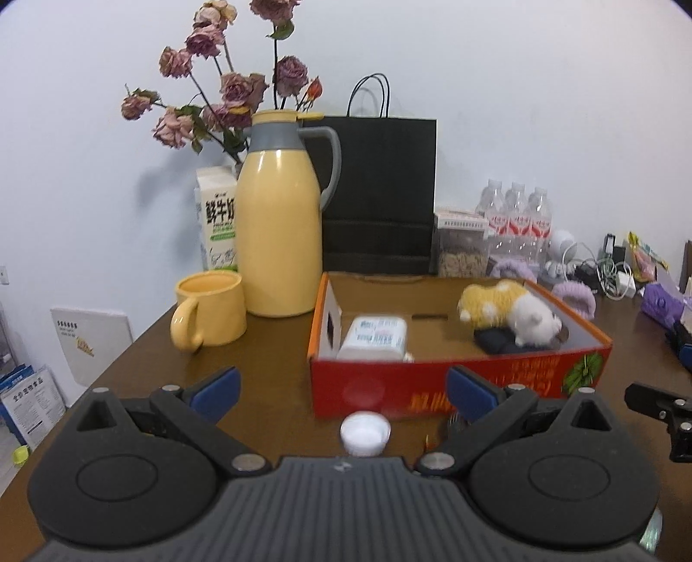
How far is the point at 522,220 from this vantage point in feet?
2.04

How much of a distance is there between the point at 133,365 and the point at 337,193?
441mm

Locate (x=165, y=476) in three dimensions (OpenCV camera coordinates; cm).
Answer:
(-3.5, 3.7, 4.8)

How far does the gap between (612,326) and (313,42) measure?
83.2cm

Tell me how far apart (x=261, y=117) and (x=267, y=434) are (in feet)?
1.33

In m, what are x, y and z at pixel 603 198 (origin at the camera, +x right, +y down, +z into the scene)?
(0.696, -0.242, 0.631)

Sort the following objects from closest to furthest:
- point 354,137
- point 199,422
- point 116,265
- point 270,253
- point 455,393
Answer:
point 199,422 < point 455,393 < point 270,253 < point 354,137 < point 116,265

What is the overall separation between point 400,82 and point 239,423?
678 millimetres

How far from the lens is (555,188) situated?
0.64 meters

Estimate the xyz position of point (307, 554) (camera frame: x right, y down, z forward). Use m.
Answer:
(-0.005, 0.039, 0.036)

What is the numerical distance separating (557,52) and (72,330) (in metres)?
1.68

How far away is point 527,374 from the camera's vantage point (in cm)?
25.9

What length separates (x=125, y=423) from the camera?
65 millimetres

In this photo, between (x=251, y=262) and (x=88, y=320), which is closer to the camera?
(x=251, y=262)

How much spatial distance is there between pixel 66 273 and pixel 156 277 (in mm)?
403

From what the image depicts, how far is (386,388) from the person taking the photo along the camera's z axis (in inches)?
10.25

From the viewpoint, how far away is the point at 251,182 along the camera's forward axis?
42.2 cm

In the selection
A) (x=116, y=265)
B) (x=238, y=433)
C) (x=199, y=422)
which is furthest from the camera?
(x=116, y=265)

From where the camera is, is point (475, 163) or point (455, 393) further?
point (475, 163)

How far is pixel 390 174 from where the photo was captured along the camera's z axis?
0.55 metres

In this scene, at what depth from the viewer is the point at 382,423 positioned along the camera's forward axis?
25.3 centimetres

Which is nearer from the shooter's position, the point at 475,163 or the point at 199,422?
the point at 199,422

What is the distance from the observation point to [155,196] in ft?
2.23
